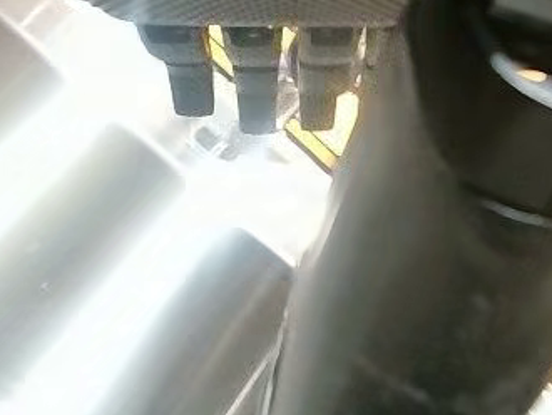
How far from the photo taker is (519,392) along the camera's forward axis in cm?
6.4

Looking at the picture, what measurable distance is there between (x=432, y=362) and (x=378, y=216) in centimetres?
1.9

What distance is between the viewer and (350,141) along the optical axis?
6.7 cm

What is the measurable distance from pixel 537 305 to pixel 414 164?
0.80 inches

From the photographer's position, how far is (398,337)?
6.4cm

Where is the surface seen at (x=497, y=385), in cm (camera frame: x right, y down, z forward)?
(2.7, 2.2, 6.3)

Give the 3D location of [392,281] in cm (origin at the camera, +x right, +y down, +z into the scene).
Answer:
(1.4, 0.9, 6.1)

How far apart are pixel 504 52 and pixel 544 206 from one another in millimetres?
16

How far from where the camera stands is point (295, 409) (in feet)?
0.28

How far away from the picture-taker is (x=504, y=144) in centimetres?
4.6

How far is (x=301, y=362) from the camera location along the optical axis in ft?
0.27

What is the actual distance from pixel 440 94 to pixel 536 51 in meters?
0.01

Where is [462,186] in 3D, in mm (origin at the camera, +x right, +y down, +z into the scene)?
(19, -2, 50)

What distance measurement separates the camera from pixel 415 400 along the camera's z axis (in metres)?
0.07

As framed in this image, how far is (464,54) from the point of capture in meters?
0.05

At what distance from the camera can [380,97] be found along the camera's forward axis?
0.192 feet
